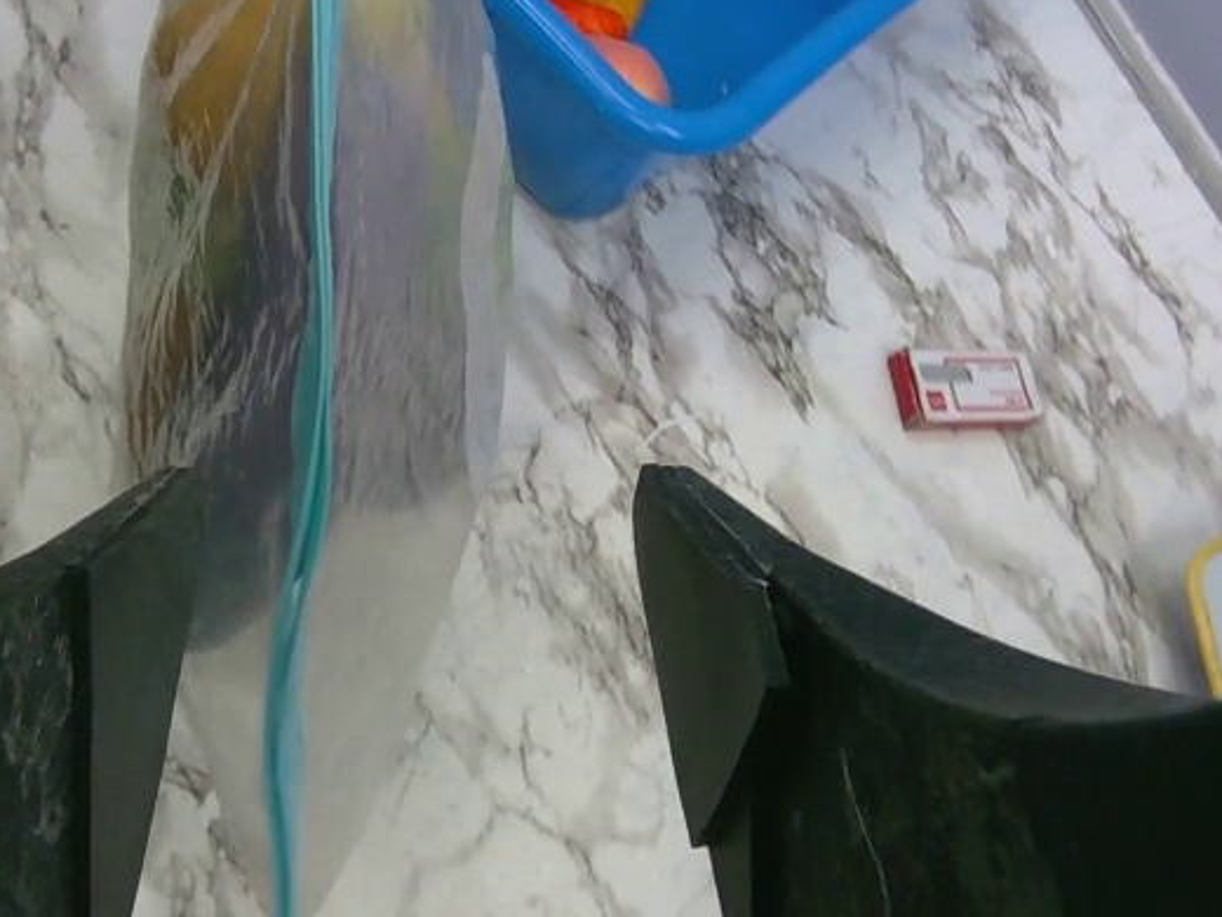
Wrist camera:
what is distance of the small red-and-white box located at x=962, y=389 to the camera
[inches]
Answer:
Approximately 19 inches.
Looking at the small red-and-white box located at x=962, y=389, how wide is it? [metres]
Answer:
Approximately 0.04 metres.
